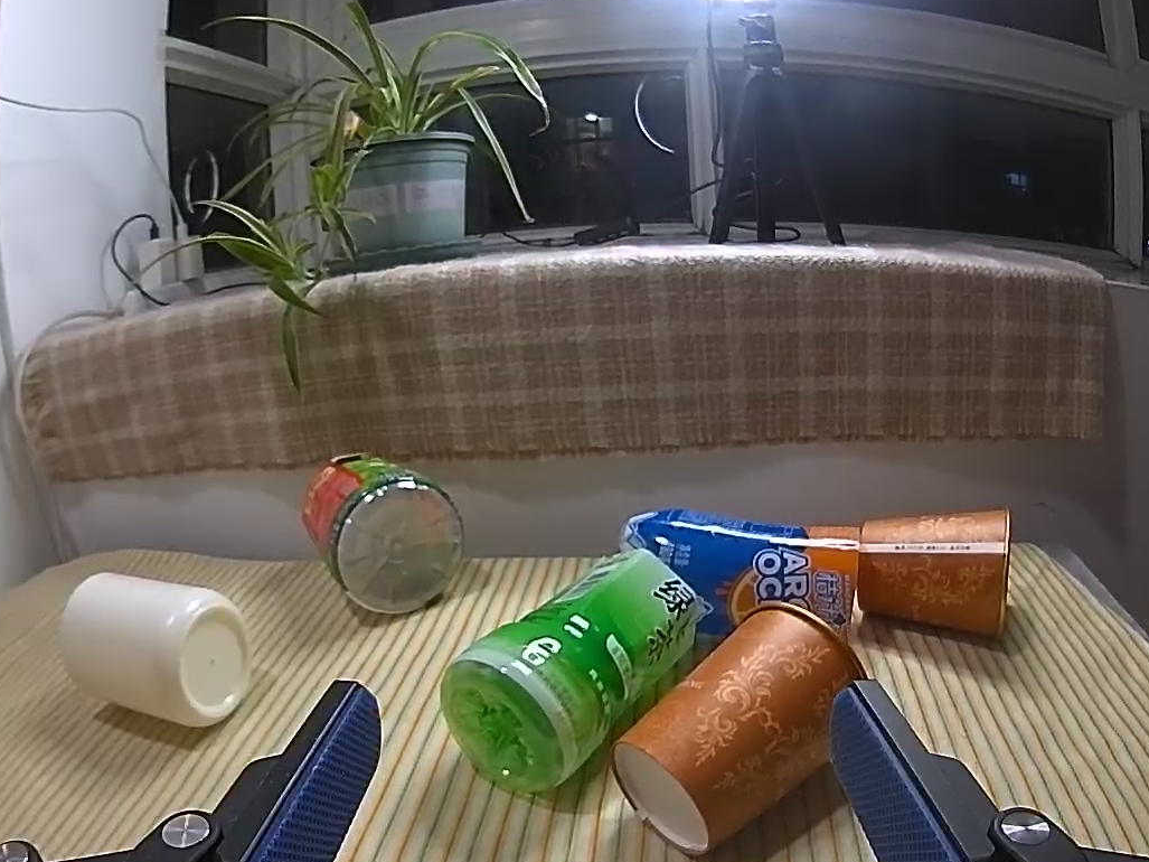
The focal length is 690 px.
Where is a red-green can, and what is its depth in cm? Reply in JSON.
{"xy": [385, 544], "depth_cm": 37.9}
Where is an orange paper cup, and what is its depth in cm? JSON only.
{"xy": [737, 729], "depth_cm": 22.2}
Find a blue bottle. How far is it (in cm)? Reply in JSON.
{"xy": [732, 561], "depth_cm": 33.3}
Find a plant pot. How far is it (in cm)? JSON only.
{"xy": [407, 197], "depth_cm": 52.6}
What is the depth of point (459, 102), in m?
0.495
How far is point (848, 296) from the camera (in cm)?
41.7
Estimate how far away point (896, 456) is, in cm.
45.9
